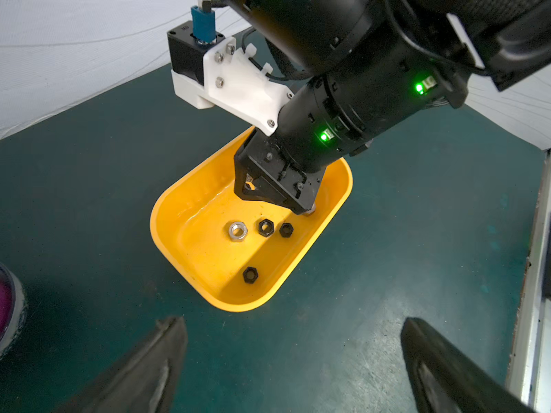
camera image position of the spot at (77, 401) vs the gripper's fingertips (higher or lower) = lower
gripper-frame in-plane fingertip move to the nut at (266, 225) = left 3.9 cm, down 9.3 cm
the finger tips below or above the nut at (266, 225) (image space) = below
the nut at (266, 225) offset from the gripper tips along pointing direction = 21.7 cm
